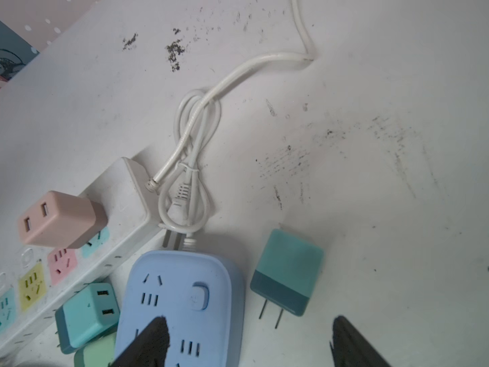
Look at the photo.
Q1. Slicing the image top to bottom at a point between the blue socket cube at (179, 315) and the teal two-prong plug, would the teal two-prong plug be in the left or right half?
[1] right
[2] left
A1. [1]

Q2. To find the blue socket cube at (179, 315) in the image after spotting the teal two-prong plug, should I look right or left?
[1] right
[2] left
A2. [2]

